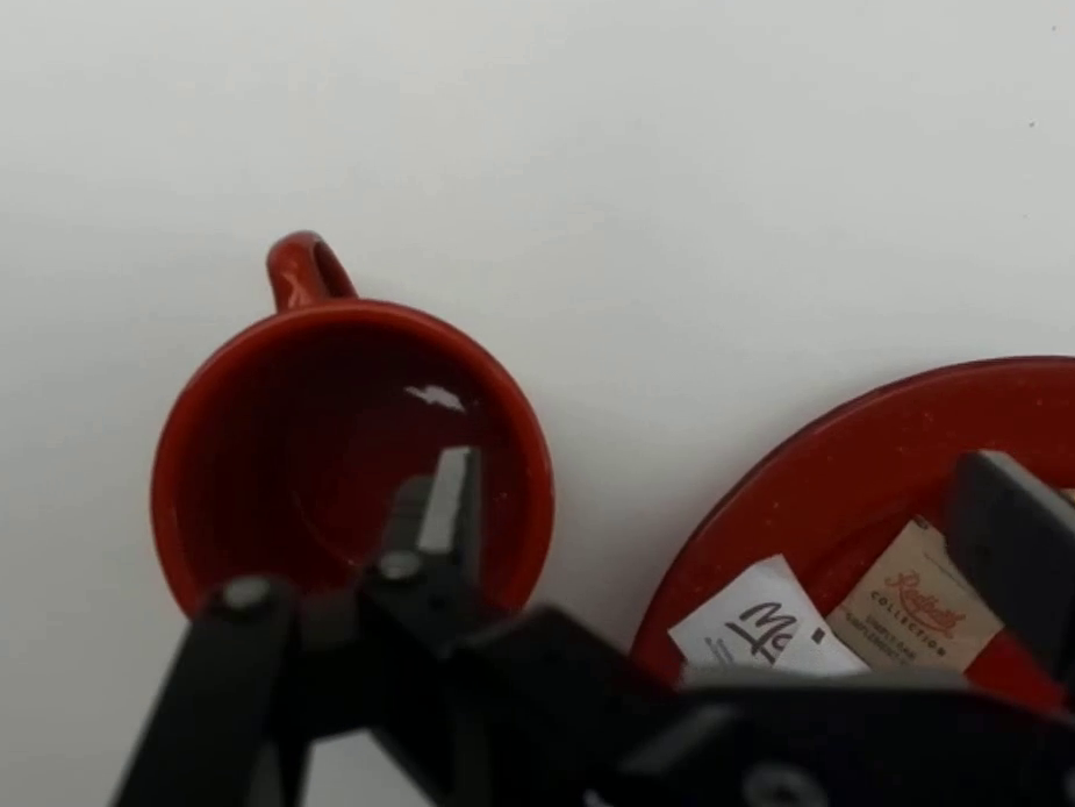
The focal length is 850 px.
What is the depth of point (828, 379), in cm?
27.3
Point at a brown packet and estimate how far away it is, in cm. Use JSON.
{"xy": [912, 619], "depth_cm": 26.7}
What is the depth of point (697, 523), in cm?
27.4
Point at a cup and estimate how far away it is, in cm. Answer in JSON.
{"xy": [323, 407], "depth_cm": 27.1}
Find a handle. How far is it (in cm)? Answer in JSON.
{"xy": [308, 279], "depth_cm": 21.3}
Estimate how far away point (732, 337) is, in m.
0.273
